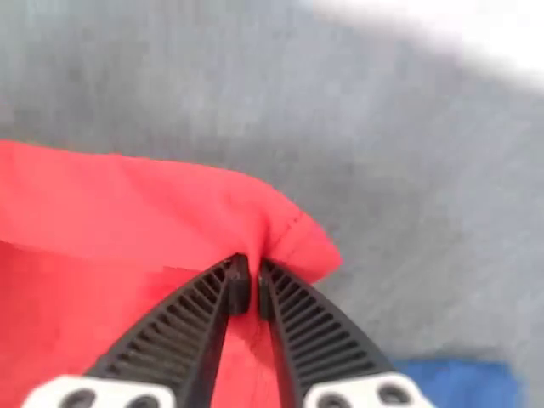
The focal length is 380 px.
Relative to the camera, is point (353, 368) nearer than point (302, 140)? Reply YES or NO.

YES

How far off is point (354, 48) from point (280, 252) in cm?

That's roughly 23.0cm.

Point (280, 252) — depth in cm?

Maybe 15.0cm.

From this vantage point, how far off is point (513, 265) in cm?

31.6cm from the camera.

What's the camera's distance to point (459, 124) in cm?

The depth is 32.2cm.

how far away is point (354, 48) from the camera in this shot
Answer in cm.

It's roughly 31.5cm from the lens.

